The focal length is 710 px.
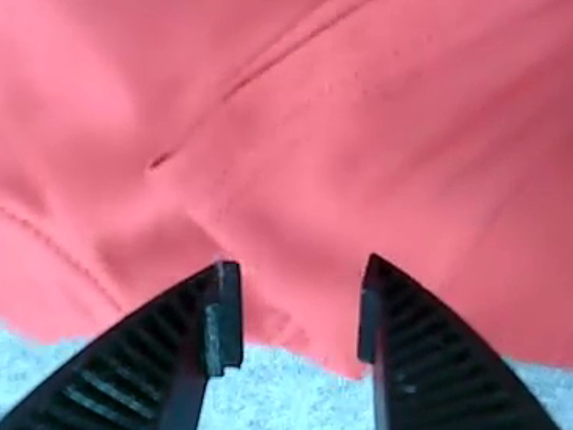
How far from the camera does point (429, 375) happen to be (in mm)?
99

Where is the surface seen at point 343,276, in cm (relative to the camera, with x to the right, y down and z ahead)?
(1.4, 1.6, 18.1)

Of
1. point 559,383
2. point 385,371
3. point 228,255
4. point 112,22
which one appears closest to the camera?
point 385,371

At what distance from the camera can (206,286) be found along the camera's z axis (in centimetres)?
12.6

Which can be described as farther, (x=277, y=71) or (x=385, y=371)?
(x=277, y=71)

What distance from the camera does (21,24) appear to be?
134mm

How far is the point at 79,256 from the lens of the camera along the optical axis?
0.497 ft

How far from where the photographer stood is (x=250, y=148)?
157 millimetres

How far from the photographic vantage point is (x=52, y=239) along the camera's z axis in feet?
0.490

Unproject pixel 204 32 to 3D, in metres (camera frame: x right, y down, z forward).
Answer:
(-0.017, -0.037, 0.144)

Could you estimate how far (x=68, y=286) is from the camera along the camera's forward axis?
0.507 feet

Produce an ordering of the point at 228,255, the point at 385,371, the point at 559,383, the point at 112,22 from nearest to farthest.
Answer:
the point at 385,371, the point at 112,22, the point at 228,255, the point at 559,383

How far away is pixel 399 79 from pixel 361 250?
4.7 centimetres

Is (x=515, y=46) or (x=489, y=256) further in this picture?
(x=489, y=256)

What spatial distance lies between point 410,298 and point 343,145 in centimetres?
5.2

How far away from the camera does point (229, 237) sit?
16.5 cm

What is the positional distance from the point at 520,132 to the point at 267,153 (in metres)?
0.063

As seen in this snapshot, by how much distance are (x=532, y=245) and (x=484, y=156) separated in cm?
3.6

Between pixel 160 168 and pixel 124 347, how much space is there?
55 mm

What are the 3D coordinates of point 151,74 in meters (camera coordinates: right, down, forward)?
(-0.028, -0.029, 0.144)

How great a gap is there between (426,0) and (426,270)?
7.6cm

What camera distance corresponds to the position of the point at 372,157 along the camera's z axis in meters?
0.165

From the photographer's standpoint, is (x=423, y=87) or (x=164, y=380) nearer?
(x=164, y=380)
